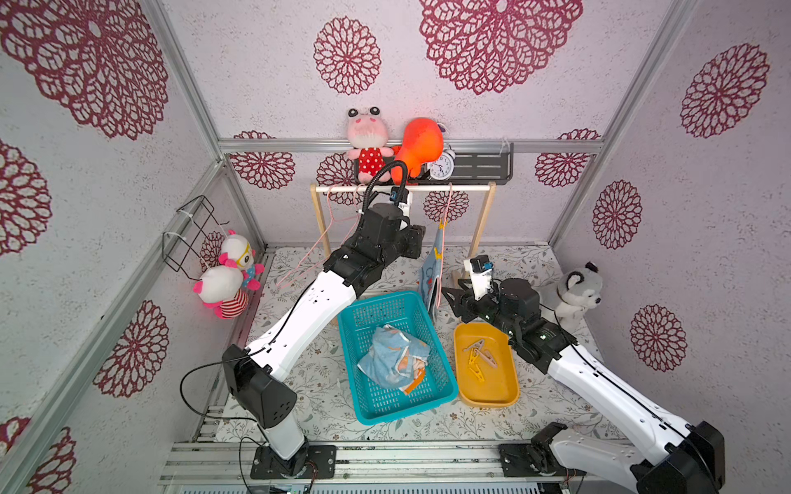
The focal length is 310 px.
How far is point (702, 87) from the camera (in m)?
0.674
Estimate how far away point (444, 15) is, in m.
0.719
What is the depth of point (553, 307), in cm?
92.3
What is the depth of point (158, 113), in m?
0.726
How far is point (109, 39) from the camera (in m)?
0.606
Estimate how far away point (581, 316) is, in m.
0.929
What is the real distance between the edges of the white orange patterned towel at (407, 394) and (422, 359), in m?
0.106
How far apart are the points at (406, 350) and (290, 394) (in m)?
0.437
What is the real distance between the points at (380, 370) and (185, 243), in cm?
60.4
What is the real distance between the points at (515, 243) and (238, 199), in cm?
107.3
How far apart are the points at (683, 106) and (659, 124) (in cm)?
6.3
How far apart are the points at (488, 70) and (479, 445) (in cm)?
98.3
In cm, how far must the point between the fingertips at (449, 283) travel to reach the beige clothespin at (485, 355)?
31.4
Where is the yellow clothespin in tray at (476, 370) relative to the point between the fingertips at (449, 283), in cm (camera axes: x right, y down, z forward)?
10.4, 26.0, 14.5
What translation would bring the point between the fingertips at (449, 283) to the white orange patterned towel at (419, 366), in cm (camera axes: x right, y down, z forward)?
-6.1, 24.6, 14.3
